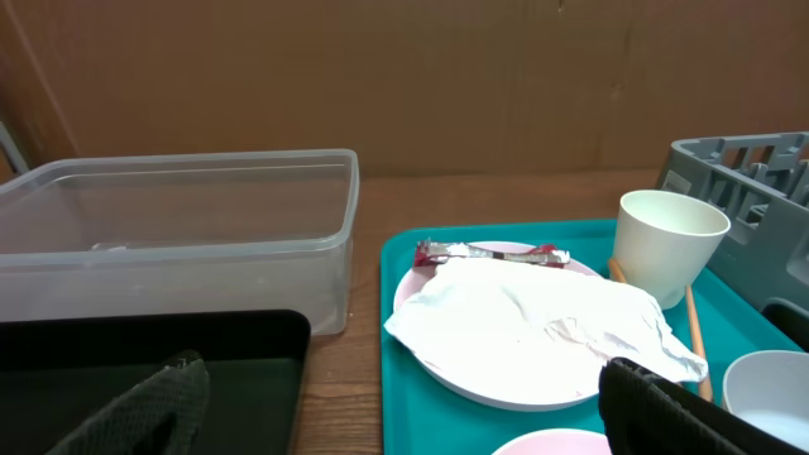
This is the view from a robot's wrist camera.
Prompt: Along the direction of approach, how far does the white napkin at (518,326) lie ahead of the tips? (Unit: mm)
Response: 164 mm

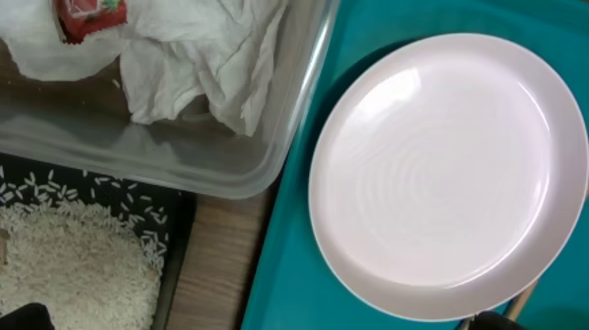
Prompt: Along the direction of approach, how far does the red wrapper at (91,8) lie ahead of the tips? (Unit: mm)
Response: 163 mm

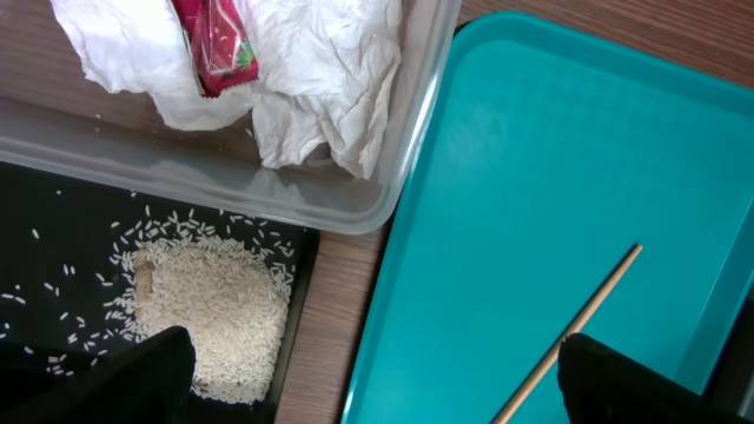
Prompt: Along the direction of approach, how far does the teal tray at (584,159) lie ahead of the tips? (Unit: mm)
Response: 207 mm

